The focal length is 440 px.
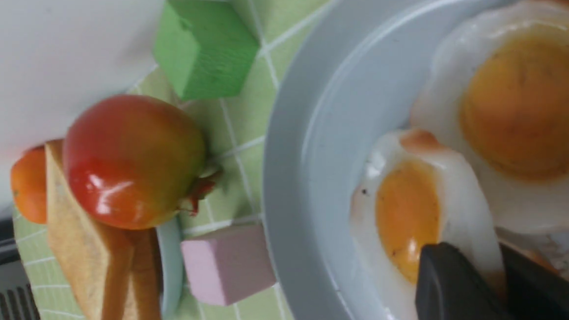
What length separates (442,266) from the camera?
97 millimetres

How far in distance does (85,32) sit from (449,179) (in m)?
0.211

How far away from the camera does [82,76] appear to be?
1.006ft

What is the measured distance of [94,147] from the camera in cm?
23.0

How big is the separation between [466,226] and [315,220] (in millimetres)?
113

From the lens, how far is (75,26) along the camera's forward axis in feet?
0.768

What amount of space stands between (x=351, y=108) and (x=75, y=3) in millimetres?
138

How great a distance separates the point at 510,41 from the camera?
13.2 cm

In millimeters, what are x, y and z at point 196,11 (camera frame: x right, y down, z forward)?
(-43, -73, 220)

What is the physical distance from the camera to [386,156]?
0.469ft

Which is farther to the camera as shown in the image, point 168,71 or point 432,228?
point 168,71

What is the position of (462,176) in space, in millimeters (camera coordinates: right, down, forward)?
(45, 4, 112)

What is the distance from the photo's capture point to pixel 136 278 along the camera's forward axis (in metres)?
0.316

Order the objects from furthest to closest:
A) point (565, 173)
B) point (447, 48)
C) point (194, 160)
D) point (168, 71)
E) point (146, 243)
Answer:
point (146, 243), point (194, 160), point (168, 71), point (447, 48), point (565, 173)

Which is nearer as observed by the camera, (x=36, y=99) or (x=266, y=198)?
(x=266, y=198)

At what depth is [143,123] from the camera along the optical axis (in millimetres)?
238

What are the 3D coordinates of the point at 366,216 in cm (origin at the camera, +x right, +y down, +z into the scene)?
(2.9, 2.0, 15.7)

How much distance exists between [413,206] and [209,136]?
170 millimetres

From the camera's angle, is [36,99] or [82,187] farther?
[36,99]

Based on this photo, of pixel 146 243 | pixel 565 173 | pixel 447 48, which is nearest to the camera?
pixel 565 173

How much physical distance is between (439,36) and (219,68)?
0.367 ft

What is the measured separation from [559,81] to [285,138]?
0.370 feet

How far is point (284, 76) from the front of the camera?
0.615 feet
